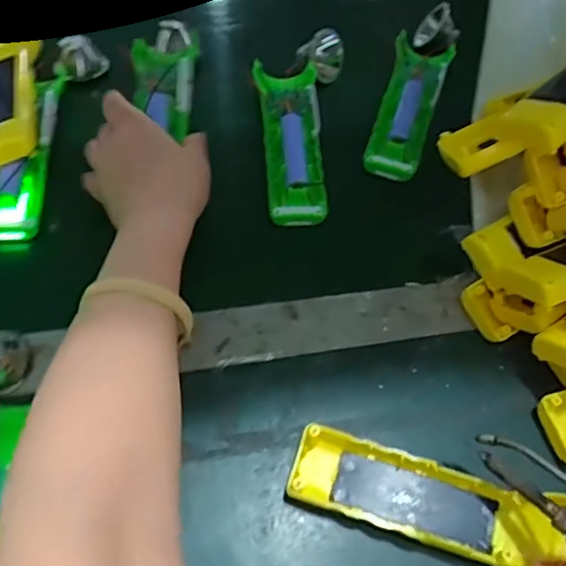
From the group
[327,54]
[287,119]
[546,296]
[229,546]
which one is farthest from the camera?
[327,54]

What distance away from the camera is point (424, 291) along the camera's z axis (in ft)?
1.442

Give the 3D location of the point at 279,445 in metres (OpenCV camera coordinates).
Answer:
(-0.002, 0.098, 0.368)

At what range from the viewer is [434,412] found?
1.298 ft

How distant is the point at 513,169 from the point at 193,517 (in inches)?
12.54

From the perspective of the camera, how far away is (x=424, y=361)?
407 mm

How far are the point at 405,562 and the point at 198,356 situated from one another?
0.560 feet

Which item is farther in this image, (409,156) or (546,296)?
(409,156)

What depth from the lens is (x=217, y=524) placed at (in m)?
0.339

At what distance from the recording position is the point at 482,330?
0.417m

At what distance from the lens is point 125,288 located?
31.5cm

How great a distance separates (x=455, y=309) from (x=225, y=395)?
17.4 centimetres

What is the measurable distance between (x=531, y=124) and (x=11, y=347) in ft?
1.148

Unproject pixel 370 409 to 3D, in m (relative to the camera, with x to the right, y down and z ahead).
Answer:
(0.057, 0.082, 0.394)

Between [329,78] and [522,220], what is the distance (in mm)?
248

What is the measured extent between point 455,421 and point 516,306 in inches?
3.49

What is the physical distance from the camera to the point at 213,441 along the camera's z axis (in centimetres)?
36.3

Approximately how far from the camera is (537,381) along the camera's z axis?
1.348ft

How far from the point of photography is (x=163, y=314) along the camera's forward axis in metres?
0.319

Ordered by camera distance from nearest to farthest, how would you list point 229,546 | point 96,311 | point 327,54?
point 96,311 → point 229,546 → point 327,54

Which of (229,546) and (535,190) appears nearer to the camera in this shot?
(229,546)

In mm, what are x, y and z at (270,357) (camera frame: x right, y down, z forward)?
(-8, 49, 395)

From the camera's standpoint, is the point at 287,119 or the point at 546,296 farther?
the point at 287,119
